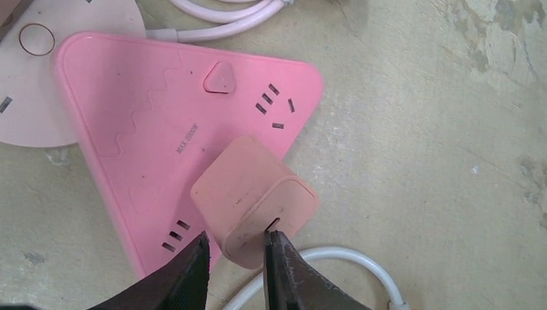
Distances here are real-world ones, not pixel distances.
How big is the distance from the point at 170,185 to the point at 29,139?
0.071 m

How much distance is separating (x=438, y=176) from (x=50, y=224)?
9.75 inches

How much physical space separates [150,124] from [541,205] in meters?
0.290

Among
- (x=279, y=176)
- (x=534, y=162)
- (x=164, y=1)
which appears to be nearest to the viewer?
(x=279, y=176)

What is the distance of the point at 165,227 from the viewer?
0.173 m

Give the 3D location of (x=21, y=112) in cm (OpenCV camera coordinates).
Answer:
(-11.8, -2.0, 17.1)

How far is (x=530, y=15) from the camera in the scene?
0.982ft

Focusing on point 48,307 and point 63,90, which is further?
point 48,307

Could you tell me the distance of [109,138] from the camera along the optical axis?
0.158m

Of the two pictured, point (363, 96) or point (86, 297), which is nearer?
point (86, 297)

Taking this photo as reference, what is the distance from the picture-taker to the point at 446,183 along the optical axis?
266 mm

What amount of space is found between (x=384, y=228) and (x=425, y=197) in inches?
1.50

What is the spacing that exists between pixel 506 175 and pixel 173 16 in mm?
258

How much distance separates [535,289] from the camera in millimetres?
279

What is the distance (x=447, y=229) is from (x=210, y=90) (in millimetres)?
192

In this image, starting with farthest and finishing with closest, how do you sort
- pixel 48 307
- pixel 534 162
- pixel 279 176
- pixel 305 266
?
pixel 534 162 → pixel 48 307 → pixel 279 176 → pixel 305 266

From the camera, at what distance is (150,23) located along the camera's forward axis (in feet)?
0.726

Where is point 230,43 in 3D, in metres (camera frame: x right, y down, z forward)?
(-0.027, -0.068, 0.233)

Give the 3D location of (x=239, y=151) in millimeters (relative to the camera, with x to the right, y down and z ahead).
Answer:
(-15, -1, 160)

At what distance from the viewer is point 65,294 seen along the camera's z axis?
0.641ft

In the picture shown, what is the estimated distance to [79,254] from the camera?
0.199 metres

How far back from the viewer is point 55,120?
17.5 centimetres

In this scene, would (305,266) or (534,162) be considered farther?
(534,162)
